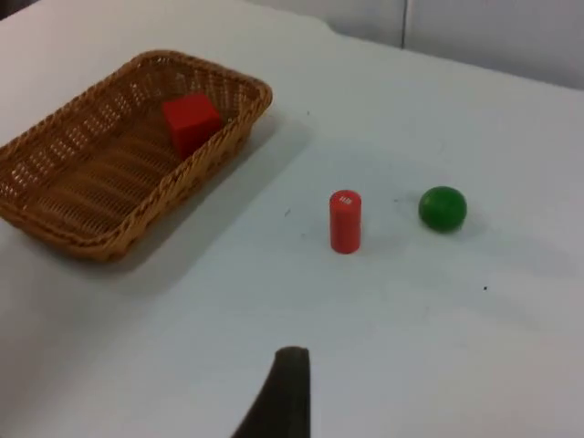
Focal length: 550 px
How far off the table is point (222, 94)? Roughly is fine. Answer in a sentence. Its height is 0.04 m.
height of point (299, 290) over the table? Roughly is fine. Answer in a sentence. Its height is 0.00 m.
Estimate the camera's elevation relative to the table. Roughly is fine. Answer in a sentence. It's 0.40 m up.
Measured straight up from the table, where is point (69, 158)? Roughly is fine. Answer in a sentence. It's 0.02 m up.
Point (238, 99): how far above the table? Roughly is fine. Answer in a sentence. It's 0.04 m up.
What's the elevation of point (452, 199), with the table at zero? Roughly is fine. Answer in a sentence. It's 0.04 m up.
